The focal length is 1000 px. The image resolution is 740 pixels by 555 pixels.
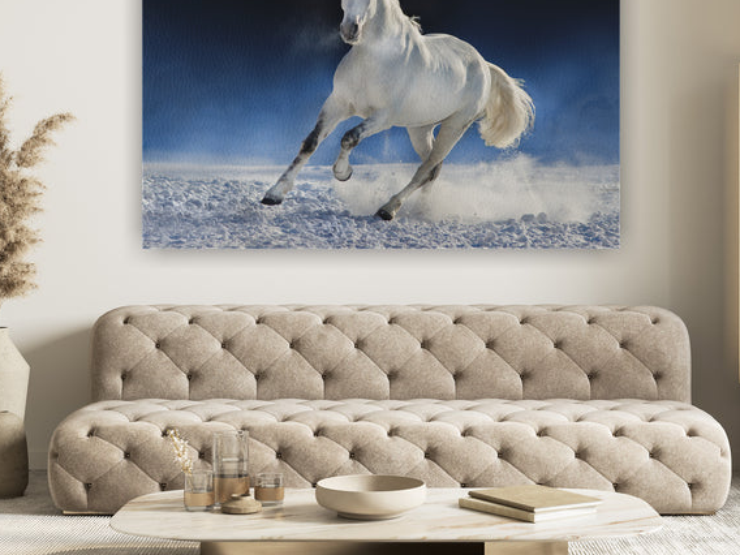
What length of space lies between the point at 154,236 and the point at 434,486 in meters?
1.69

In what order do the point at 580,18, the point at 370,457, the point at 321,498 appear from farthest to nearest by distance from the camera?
1. the point at 580,18
2. the point at 370,457
3. the point at 321,498

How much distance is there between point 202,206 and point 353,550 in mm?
2015

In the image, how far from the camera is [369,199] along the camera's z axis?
4.29 meters

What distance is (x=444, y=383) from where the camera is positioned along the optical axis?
3913 mm

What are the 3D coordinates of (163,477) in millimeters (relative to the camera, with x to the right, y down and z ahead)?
(-691, 669, 3381)

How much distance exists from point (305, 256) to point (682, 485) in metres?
1.81

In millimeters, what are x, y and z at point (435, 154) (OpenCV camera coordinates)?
(284, -531, 4278)

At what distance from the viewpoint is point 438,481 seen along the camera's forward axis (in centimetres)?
338

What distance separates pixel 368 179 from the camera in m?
4.29

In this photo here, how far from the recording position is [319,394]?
3.91m

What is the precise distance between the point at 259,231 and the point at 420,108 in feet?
2.86

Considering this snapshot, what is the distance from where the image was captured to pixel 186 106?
426cm

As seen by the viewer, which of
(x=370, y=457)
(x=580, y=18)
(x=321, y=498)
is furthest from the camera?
(x=580, y=18)

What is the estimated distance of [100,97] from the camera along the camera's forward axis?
4.29 meters

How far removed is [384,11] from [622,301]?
162 centimetres

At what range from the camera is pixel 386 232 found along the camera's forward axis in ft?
14.1

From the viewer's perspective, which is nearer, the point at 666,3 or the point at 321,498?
the point at 321,498

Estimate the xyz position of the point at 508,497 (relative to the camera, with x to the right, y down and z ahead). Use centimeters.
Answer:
(36, 56, 257)

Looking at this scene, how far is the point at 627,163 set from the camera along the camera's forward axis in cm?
426

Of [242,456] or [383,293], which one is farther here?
[383,293]

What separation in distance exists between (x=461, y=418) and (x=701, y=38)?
203 centimetres
